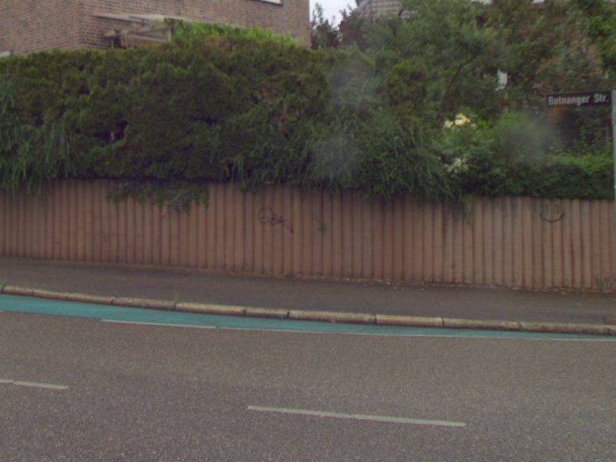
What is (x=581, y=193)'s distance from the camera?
591 inches

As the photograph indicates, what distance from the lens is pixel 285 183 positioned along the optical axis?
15.0 m

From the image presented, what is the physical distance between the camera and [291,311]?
11.0m

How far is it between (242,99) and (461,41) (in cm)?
464

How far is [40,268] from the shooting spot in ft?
48.7

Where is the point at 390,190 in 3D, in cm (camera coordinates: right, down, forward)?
(138, -68, 1436)

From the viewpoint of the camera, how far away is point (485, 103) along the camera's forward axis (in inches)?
919

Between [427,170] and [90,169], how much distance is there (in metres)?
6.09

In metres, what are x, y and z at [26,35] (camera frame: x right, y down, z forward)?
(-6.69, -4.51, 18.44)

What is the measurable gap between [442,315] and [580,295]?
4.50 meters

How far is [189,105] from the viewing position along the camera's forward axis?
14.1 metres

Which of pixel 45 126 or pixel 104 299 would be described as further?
pixel 45 126

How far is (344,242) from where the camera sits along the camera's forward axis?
14.7m

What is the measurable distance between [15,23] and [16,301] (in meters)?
9.43

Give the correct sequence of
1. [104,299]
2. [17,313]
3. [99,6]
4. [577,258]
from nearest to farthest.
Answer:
1. [17,313]
2. [104,299]
3. [577,258]
4. [99,6]

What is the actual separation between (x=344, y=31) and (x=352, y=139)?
15189 millimetres

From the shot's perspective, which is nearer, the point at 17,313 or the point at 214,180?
the point at 17,313

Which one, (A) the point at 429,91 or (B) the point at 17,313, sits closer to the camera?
(B) the point at 17,313

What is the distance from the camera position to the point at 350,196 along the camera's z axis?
572 inches

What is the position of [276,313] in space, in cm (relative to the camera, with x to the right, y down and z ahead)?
(-44, 105, 1091)

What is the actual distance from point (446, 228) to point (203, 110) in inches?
185

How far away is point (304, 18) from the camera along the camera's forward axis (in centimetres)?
2386

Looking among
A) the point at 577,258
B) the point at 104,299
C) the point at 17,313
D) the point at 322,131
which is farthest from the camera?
the point at 577,258
